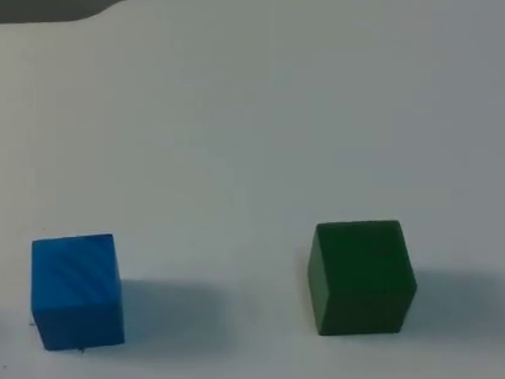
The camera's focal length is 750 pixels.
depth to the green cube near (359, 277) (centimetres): 42.3
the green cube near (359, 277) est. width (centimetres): 6.5
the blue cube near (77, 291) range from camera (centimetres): 42.4
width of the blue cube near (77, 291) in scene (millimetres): 51
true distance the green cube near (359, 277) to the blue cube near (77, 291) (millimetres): 159
